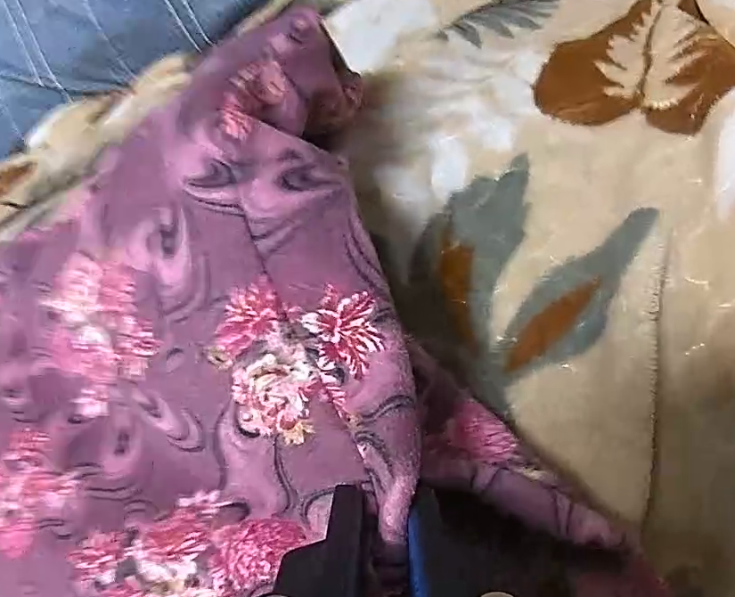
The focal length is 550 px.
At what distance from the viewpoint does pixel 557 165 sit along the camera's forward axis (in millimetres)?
207

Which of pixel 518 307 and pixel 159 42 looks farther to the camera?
pixel 159 42

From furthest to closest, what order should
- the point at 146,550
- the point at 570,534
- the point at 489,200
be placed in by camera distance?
the point at 489,200 > the point at 146,550 > the point at 570,534

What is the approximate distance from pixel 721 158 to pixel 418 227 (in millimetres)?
124

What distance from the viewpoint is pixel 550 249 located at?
189mm

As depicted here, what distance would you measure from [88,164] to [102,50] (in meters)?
0.142

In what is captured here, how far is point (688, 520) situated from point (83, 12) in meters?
0.564

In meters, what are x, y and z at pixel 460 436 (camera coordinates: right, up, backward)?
(0.026, -0.038, -0.147)

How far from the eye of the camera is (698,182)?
0.571 feet

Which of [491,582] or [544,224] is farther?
[544,224]

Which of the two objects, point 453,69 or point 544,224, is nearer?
point 544,224

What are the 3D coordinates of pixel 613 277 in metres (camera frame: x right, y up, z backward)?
(0.083, 0.008, -0.172)

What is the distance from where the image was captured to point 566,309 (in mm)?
174

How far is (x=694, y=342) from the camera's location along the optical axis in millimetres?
150

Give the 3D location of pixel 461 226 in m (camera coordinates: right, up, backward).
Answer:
(0.036, 0.028, -0.207)

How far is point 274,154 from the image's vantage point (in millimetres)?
162

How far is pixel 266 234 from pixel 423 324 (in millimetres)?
67

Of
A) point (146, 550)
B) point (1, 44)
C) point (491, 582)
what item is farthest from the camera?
point (1, 44)

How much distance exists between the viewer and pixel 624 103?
20.9 centimetres

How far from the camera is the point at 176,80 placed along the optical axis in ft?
1.293

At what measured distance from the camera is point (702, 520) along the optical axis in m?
0.126

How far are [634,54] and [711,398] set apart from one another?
169 millimetres

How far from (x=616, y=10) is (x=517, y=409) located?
9.76 inches
